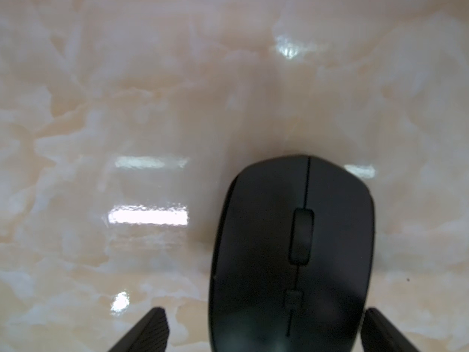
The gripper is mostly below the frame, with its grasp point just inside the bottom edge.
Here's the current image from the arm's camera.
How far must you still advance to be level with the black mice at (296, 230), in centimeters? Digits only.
0.7
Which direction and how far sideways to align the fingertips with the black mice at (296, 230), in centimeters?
right: 1.0
